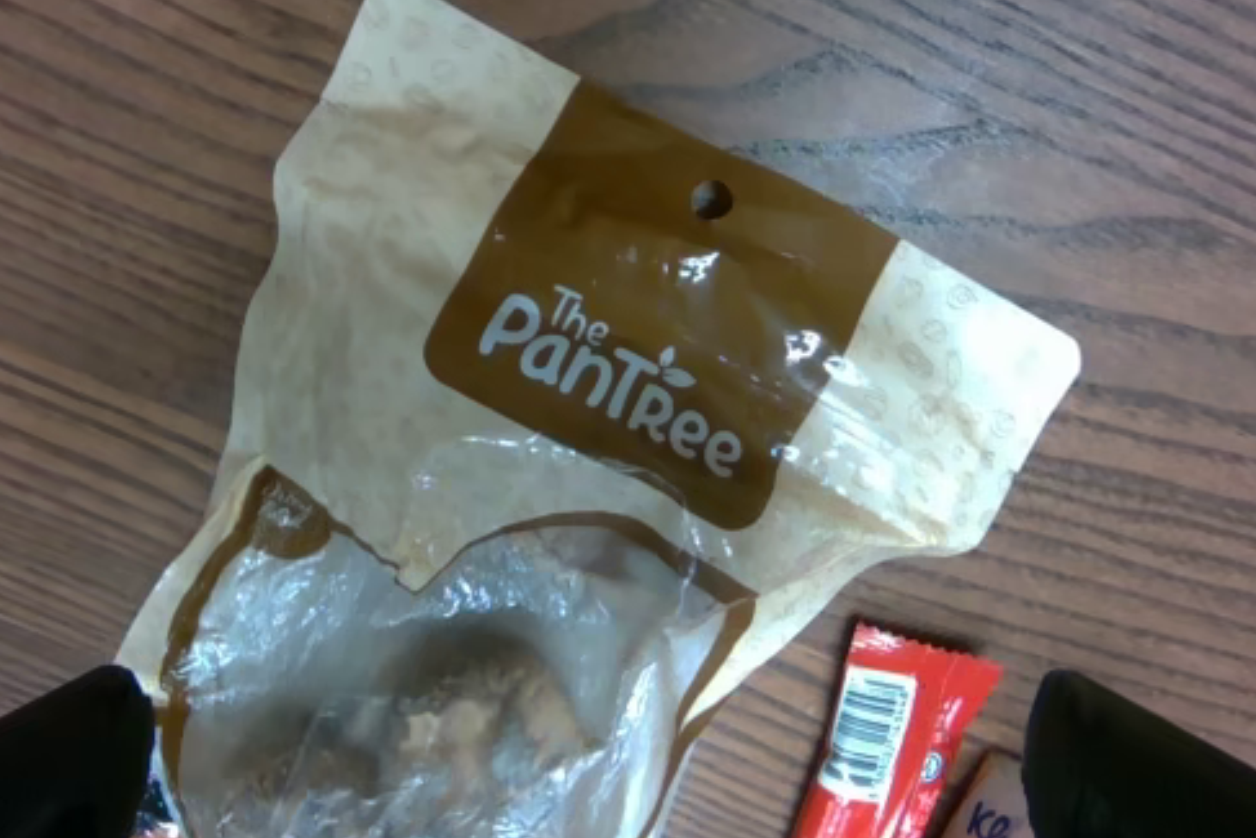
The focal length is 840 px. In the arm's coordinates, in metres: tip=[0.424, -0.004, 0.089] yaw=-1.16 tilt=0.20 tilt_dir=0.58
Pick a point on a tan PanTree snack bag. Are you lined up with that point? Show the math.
Tan PanTree snack bag: pixel (630, 400)
Where the gripper would land: (585, 507)
Gap right in the image ≈ 0.008 m
Gap up in the image ≈ 0.021 m
Image right, in the arm's axes = (cos(yaw), sin(yaw)) = (cos(-1.16), sin(-1.16)) = (0.399, -0.917)
Image up, in the arm's axes = (-sin(yaw), cos(yaw)) = (0.917, 0.399)
Move = gap right × image right + gap up × image up = 0.008 × (0.399, -0.917) + 0.021 × (0.917, 0.399) = (0.022, 0.001) m
Target = tip + move = (0.424, -0.004) + (0.022, 0.001) = (0.446, -0.003) m
Distance to move = √(0.022² + 0.001²) = 0.022 m
Lined up (within 0.02 m)? 0.022 ≥ 0.02, so no
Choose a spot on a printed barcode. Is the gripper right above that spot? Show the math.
Printed barcode: pixel (875, 700)
Where the gripper would land: (585, 507)
Gap right in the image ≈ 0.065 m
Gap up in the image ≈ -0.053 m
Image right, in the arm's axes = (cos(yaw), sin(yaw)) = (cos(-1.16), sin(-1.16)) = (0.399, -0.917)
Image up, in the arm's axes = (-sin(yaw), cos(yaw)) = (0.917, 0.399)
Move = gap right × image right + gap up × image up = 0.065 × (0.399, -0.917) + (-0.053) × (0.917, 0.399) = (-0.023, -0.081) m
Target = tip + move = (0.424, -0.004) + (-0.023, -0.081) = (0.401, -0.085) m
Distance to move = √((-0.023)² + (-0.081)²) = 0.084 m
Lined up (within 0.02 m)? 0.084 ≥ 0.02, so no
